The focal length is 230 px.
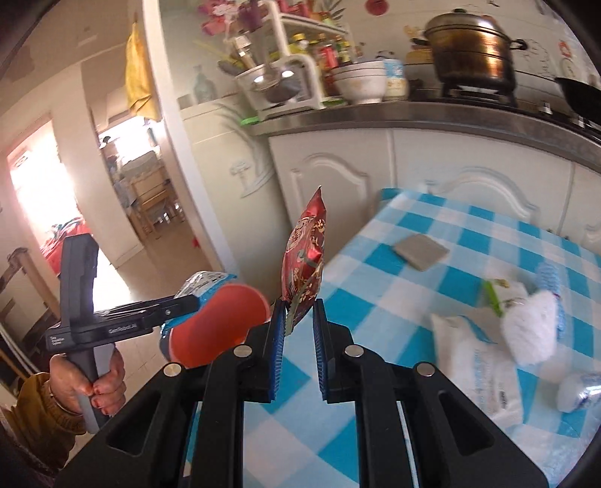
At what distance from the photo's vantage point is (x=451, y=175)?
388 millimetres

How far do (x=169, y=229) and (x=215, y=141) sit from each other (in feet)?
7.00

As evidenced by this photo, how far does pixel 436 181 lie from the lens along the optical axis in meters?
0.42

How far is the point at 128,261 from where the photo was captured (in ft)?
6.51

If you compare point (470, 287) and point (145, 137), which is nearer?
point (470, 287)

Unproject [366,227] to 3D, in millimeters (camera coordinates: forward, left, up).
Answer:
(396, -114, 37)

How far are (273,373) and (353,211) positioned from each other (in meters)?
0.60

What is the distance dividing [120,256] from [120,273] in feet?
0.97

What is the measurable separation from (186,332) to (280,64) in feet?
2.27

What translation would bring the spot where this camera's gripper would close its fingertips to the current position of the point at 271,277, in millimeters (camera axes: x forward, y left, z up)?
(868, 136, -89)

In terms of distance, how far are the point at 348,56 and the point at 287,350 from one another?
845mm

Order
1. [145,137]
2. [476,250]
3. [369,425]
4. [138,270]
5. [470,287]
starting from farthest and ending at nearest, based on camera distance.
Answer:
[145,137]
[138,270]
[476,250]
[470,287]
[369,425]

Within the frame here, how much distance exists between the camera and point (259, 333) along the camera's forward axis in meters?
0.09

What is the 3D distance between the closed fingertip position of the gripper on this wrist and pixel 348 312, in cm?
14.9

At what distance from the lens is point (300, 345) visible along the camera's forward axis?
0.784 ft

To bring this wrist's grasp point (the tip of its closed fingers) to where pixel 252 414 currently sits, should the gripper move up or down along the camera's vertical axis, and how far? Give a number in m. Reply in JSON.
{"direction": "down", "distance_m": 0.126}

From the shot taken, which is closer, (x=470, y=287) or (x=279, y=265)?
(x=470, y=287)

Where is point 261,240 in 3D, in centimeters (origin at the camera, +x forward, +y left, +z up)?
(90.5, 15.8, 3.2)

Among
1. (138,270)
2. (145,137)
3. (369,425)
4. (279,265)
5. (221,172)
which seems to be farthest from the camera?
(145,137)

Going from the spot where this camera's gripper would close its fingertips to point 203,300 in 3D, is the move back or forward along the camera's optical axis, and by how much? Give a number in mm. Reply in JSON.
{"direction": "forward", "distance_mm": 104}

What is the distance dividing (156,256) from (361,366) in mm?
2318

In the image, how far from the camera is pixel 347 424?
15.8 cm

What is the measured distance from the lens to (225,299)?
1.625 ft

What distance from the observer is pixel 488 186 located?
0.34m

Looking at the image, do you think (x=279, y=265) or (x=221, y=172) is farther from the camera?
(x=279, y=265)

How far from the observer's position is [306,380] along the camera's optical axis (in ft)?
0.67

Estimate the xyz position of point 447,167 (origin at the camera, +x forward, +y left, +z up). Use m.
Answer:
(0.385, -0.298, 0.167)
